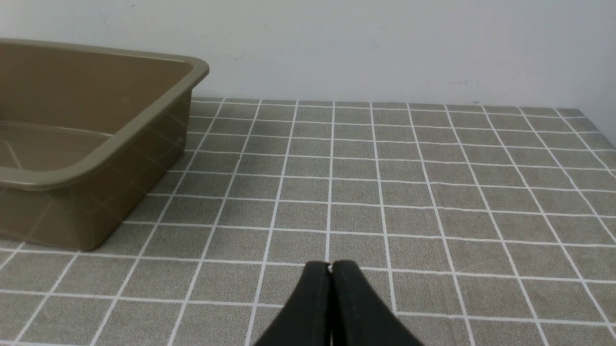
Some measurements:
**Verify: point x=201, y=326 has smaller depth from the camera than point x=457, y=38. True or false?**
true

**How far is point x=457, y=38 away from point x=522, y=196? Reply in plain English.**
Just about 22.4 cm.

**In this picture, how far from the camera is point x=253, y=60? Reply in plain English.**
The depth is 55.6 cm.

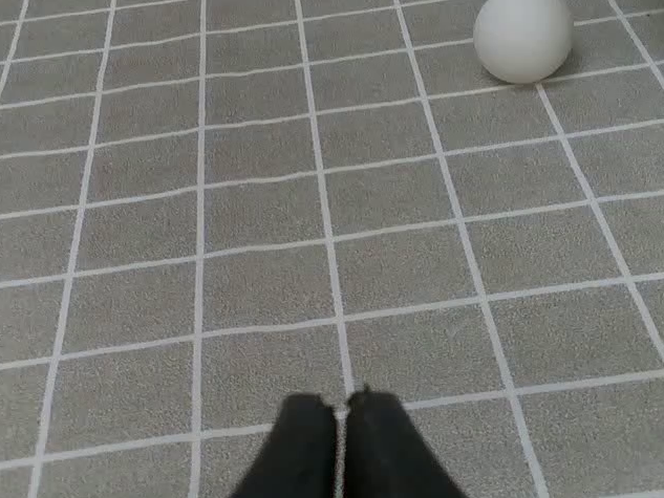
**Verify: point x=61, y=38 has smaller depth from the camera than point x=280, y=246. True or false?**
false

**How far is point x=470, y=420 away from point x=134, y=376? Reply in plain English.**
Just about 10.8 cm.

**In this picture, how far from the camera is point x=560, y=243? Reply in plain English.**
The depth is 33.2 cm.

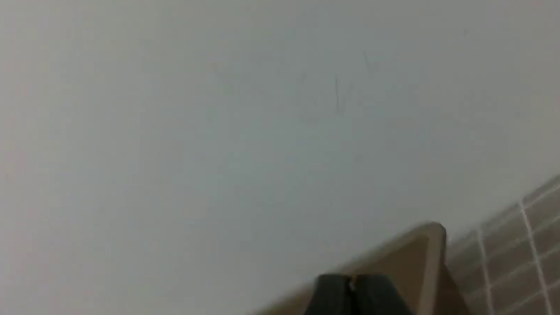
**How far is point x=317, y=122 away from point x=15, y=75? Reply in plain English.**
Just about 27.5 cm.

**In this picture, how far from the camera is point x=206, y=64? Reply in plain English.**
The depth is 56.9 cm.

